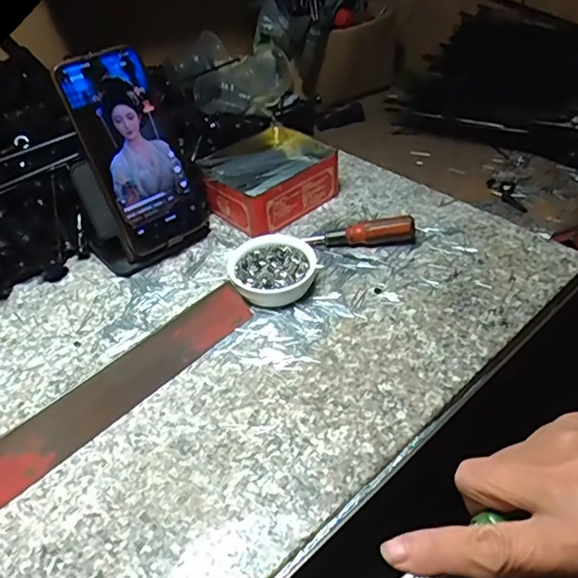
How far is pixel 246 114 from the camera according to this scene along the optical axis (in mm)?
712

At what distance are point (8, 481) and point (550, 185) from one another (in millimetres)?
587

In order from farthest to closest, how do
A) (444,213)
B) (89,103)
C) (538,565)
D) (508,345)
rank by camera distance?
1. (444,213)
2. (89,103)
3. (508,345)
4. (538,565)

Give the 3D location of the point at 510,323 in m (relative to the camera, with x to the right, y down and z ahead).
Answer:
(0.172, 0.027, 0.411)

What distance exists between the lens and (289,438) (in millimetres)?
349

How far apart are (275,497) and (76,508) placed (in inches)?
4.79

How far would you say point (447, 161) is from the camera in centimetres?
66.9

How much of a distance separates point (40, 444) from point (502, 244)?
1.338 feet

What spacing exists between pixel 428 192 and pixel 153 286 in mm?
297

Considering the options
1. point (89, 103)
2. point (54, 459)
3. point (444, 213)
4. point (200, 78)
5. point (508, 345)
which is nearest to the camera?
point (54, 459)

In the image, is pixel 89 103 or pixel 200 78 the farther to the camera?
pixel 200 78

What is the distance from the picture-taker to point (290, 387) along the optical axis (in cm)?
38.0

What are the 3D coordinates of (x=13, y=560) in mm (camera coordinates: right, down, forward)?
(-157, 155, 302)

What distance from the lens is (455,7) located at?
78.5 cm

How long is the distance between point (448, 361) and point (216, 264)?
0.225m

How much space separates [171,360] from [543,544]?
27.3 centimetres

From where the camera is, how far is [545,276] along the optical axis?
0.445m

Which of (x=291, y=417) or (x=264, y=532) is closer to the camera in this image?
(x=264, y=532)

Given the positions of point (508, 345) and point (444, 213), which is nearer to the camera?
point (508, 345)

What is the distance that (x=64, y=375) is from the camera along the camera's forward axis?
0.404 metres

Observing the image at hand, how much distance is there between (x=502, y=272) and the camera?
0.455 m

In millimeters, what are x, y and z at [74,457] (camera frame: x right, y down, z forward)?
(-141, 111, 349)

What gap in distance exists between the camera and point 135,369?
0.382 meters
